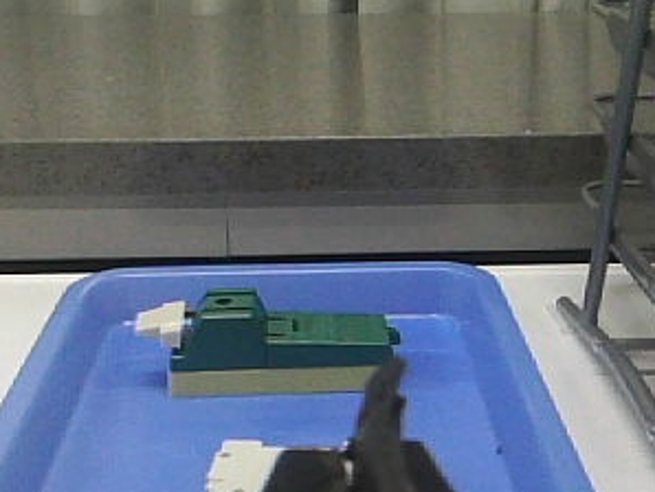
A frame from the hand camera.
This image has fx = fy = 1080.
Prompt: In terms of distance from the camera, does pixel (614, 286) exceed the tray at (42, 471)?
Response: Yes.

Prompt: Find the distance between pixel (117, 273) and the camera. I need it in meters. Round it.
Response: 0.65

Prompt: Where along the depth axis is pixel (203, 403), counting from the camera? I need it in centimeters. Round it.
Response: 56

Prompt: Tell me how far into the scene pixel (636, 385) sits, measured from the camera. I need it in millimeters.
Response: 526

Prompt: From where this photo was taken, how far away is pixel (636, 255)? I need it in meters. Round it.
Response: 0.55

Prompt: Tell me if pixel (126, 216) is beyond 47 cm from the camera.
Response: Yes.

